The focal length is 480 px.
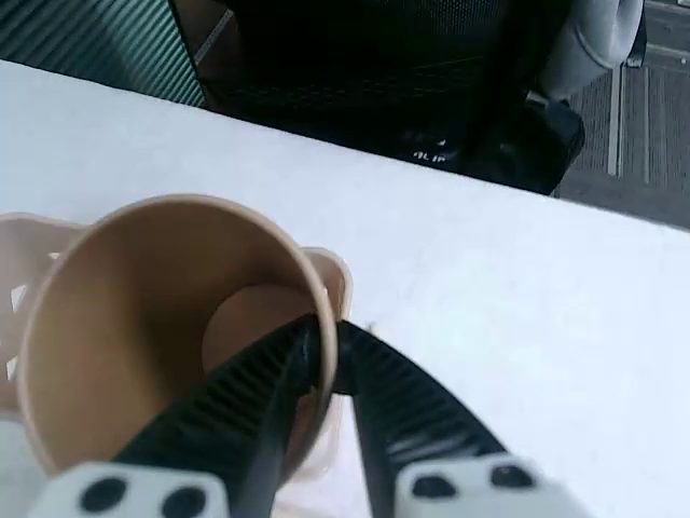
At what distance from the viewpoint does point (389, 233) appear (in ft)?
1.200

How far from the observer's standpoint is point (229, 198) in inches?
14.98

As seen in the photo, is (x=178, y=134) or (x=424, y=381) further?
(x=178, y=134)

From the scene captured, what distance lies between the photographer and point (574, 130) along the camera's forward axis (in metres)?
0.627

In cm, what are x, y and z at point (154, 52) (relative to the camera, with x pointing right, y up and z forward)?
(-39.0, 40.3, 95.0)

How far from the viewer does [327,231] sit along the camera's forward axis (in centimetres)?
36.7

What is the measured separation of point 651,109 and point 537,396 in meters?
1.229

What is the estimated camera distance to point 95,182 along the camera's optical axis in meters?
0.384

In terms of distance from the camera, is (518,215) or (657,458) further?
(518,215)

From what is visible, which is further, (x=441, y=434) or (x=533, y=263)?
(x=533, y=263)

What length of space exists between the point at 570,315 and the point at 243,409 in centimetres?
29.6

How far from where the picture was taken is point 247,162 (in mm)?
394

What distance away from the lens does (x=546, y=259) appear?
0.355 meters

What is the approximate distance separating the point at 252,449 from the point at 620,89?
146.9 cm

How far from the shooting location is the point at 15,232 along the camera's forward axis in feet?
0.628

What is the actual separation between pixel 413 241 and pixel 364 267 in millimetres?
42

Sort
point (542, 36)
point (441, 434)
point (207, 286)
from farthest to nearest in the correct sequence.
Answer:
point (542, 36) > point (207, 286) > point (441, 434)

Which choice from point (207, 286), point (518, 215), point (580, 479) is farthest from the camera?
point (518, 215)

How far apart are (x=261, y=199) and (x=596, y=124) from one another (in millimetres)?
1121

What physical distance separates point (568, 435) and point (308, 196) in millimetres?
244

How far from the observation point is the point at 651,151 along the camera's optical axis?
3.902 feet

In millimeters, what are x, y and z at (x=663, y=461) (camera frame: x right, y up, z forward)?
(188, -123, 297)

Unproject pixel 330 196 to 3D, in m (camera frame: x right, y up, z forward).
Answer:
(-0.020, 0.049, 0.380)
